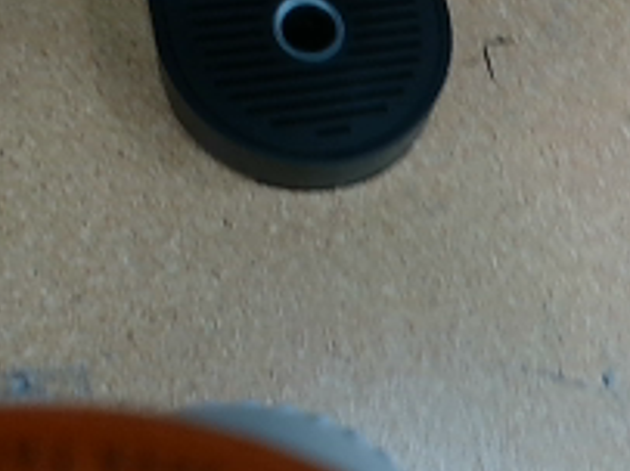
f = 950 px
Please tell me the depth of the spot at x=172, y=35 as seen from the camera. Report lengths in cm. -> 37.6
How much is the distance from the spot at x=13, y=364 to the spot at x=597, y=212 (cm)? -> 24.3
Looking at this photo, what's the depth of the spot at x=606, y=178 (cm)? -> 41.0
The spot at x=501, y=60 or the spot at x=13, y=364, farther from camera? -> spot at x=501, y=60
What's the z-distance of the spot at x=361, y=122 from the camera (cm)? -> 37.4
